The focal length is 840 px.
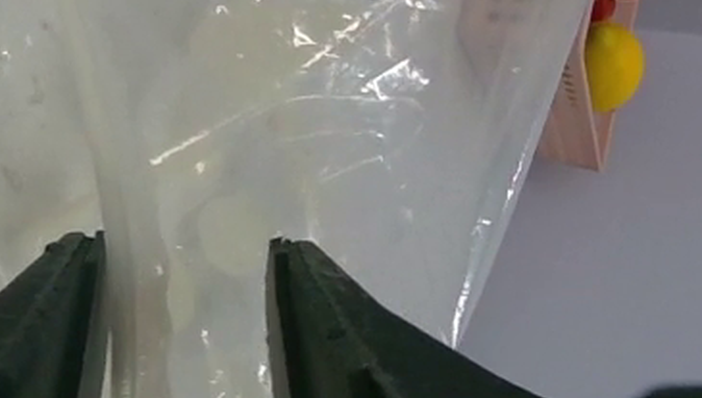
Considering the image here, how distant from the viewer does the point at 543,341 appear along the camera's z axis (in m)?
0.772

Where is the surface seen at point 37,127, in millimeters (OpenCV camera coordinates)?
(-86, -19, 219)

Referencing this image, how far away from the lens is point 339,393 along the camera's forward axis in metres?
0.085

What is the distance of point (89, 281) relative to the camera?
0.125m

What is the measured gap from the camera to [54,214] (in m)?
0.233

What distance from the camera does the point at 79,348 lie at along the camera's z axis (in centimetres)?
11.7

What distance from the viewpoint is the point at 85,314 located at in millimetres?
122

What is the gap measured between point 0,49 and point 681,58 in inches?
32.05

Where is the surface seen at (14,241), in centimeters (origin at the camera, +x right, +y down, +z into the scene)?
(-9.3, 1.2, 22.0)

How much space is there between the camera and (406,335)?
98 millimetres

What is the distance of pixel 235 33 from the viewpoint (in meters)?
0.270

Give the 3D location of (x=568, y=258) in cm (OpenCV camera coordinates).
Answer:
(19.2, 5.2, 80.6)

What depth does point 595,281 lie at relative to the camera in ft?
2.597
